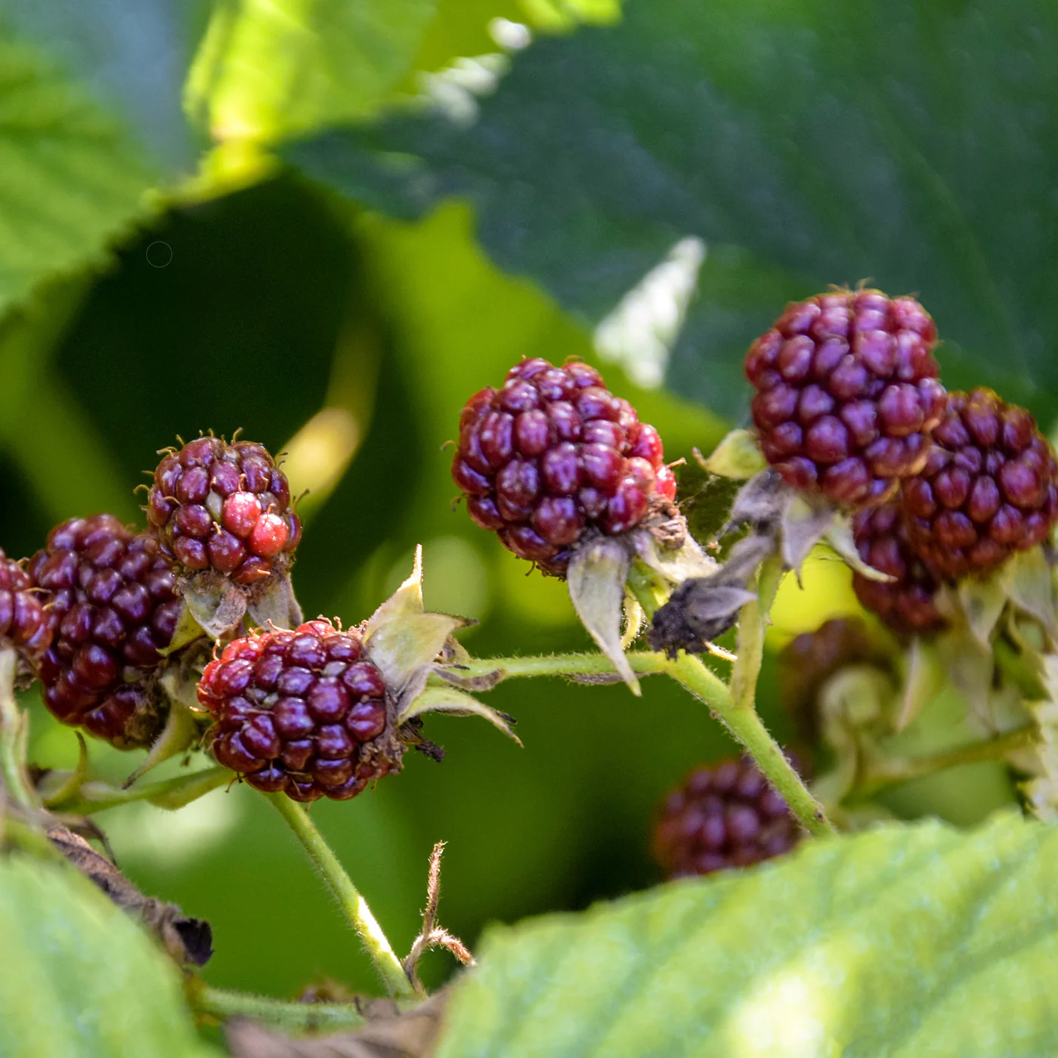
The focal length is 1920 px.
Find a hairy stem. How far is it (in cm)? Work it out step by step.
Location: (346, 895)
Edge pixels: (280, 793), (409, 994)
Size in the image = sqrt((409 - 280)^2 + (994 - 793)^2) = 239 px
Physical size ≈ 1.9 cm
Distance = focal length * physical size / size in the image = 1920 * 1.9 / 239 = 15.3 cm
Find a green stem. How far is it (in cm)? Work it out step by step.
Location: (698, 689)
Edge pixels: (473, 660), (832, 828)
Size in the image = sqrt((832 - 473)^2 + (828 - 660)^2) = 396 px
Physical size ≈ 3.2 cm
Distance = focal length * physical size / size in the image = 1920 * 3.2 / 396 = 15.5 cm
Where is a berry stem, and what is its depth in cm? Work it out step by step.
Location: (740, 691)
Edge pixels: (638, 564), (814, 835)
Size in the image = sqrt((814 - 638)^2 + (835 - 564)^2) = 323 px
Physical size ≈ 2.6 cm
Distance = focal length * physical size / size in the image = 1920 * 2.6 / 323 = 15.5 cm
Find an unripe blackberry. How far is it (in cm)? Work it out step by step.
Location: (105, 626)
Edge pixels: (97, 515), (118, 747)
Size in the image = sqrt((118 - 97)^2 + (747 - 515)^2) = 233 px
Physical size ≈ 2.0 cm
Distance = focal length * physical size / size in the image = 1920 * 2.0 / 233 = 16.5 cm
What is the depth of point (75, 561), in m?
0.16
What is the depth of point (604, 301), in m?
0.21
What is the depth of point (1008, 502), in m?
0.17
